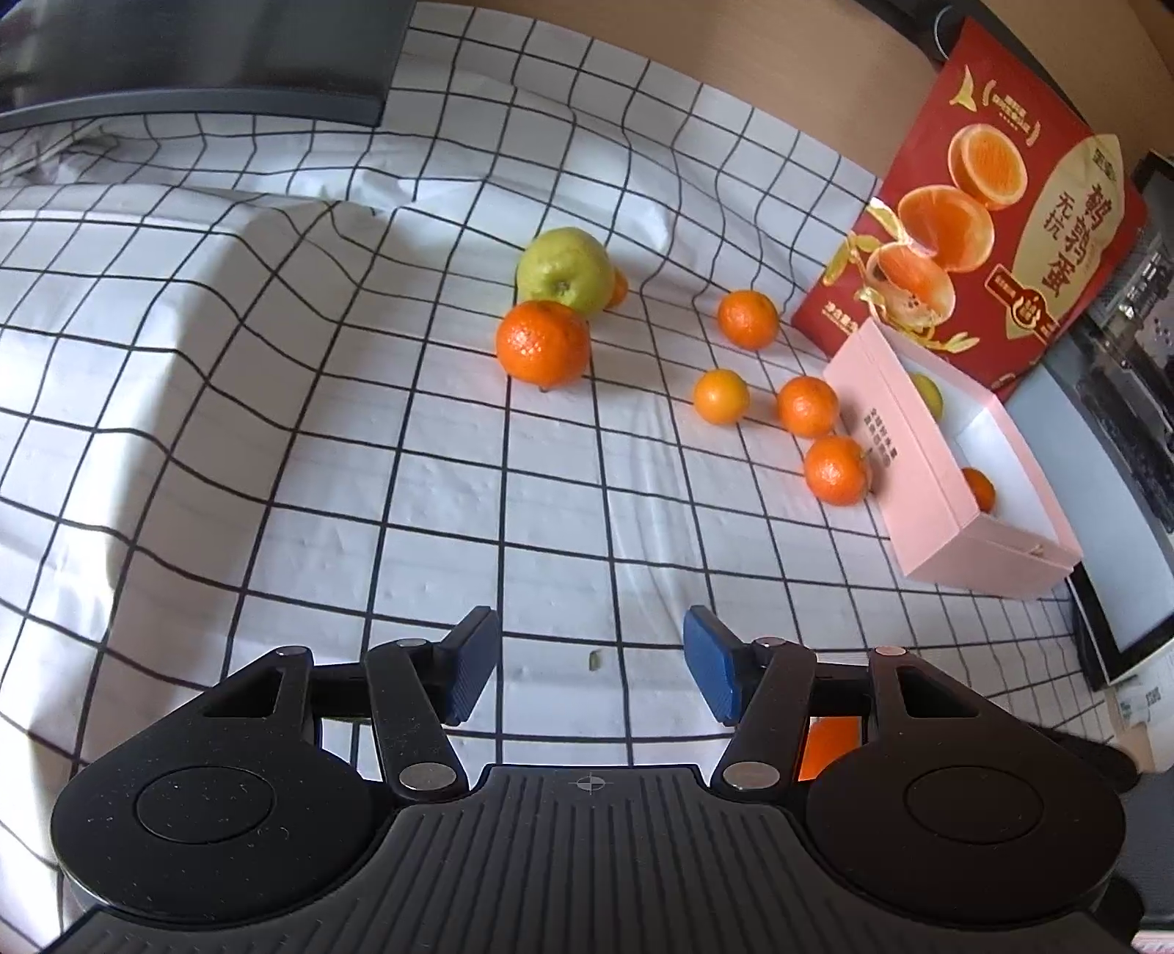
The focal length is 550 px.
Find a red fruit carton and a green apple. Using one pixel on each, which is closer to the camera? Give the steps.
Red fruit carton: pixel (975, 213), depth ≈ 32.1 cm
Green apple: pixel (565, 269), depth ≈ 28.3 cm
Depths: 28.3 < 32.1
Closer to the camera: green apple
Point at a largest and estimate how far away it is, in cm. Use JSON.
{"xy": [543, 353], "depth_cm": 25.2}
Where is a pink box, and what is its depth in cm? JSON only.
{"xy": [947, 506], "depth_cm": 27.3}
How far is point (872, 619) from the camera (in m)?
0.27
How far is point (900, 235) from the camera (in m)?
0.37
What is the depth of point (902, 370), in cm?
33.3
